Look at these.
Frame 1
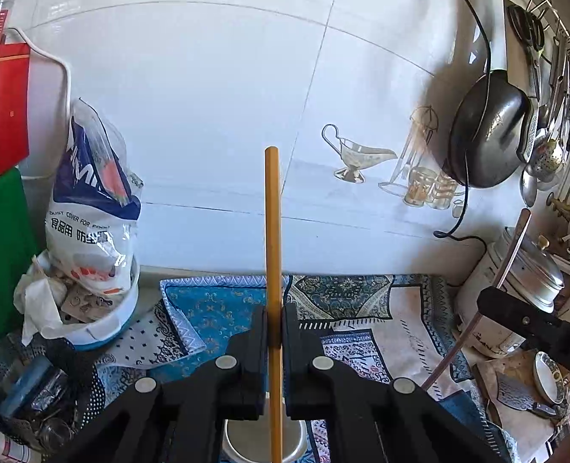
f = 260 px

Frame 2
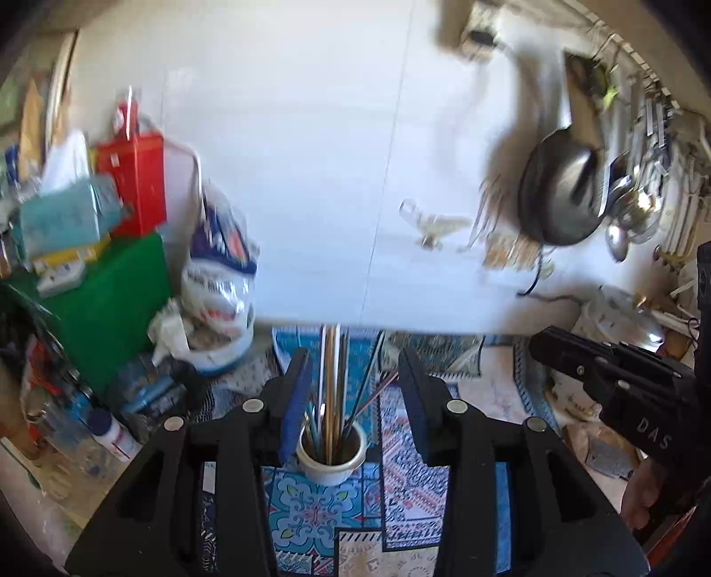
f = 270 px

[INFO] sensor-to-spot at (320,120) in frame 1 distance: 33.8 cm
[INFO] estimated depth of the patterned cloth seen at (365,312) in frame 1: 52.6 cm
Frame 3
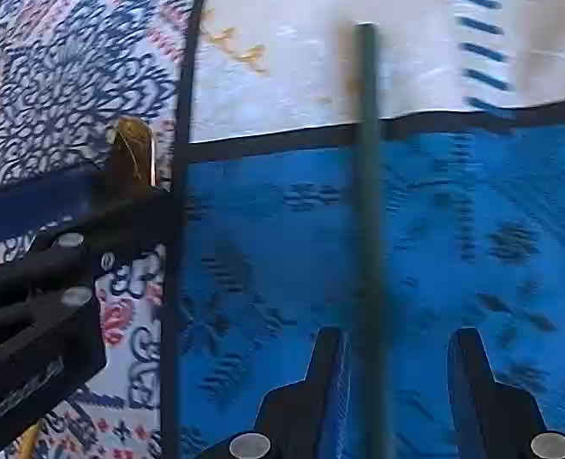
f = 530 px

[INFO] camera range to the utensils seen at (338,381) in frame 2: 34.7 cm
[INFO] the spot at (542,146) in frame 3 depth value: 13.6 cm
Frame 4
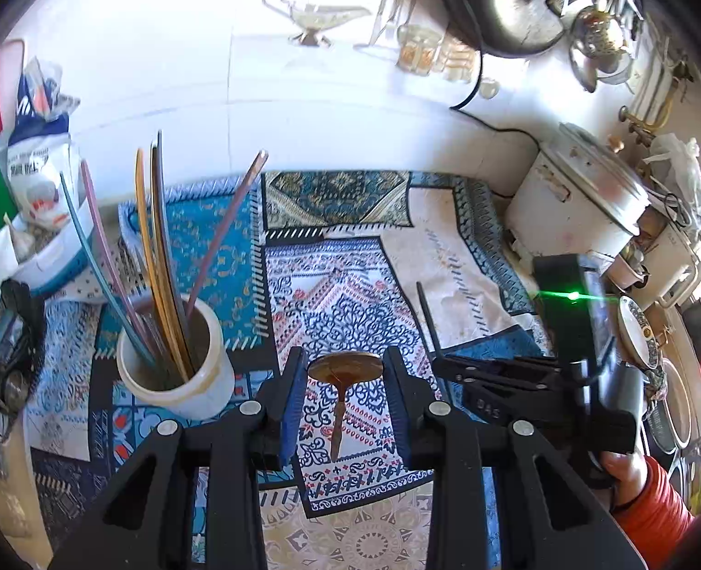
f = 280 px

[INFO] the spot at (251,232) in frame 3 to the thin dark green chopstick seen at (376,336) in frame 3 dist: 5.1 cm
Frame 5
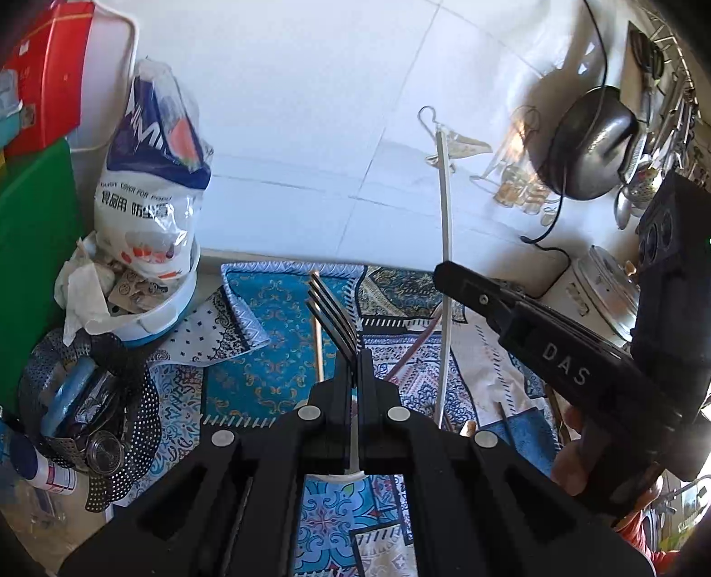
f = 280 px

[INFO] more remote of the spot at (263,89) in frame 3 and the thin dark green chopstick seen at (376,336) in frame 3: The spot at (263,89) in frame 3
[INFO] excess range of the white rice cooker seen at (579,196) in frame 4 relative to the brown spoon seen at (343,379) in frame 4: 20.0 cm
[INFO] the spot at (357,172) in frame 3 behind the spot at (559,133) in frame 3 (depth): 2.3 cm
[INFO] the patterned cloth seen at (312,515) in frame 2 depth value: 28.4 cm
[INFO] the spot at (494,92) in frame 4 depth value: 34.4 cm
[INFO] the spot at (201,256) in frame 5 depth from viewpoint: 39.2 cm
